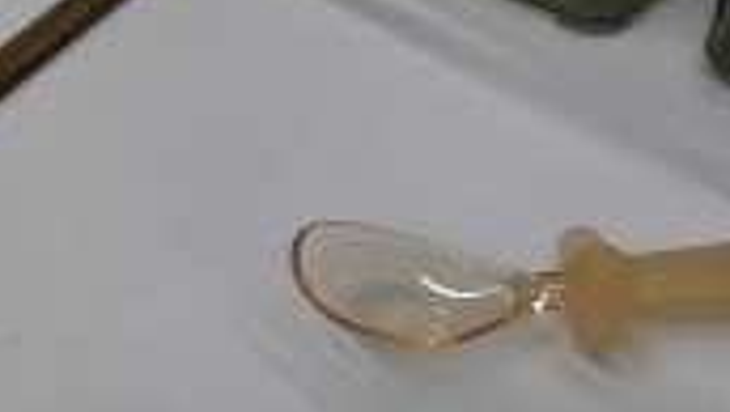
From the look of it, the amber plastic spoon near (x=693, y=286) is 167 mm from the camera.
In this image, the depth of the point at (x=435, y=290) is roughly 178 mm.
The point at (x=651, y=95) is at a depth of 218 mm.
